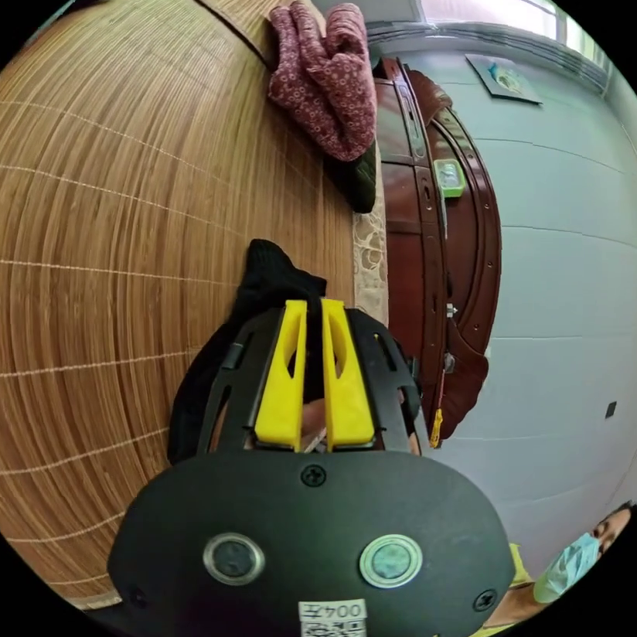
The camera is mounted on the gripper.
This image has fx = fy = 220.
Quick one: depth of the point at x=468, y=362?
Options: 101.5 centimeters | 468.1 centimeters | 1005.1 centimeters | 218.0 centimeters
101.5 centimeters
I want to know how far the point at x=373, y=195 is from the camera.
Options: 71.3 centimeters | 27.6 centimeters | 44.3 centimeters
71.3 centimeters
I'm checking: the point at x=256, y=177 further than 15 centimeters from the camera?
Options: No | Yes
Yes
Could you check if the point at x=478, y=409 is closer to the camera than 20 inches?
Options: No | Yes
No
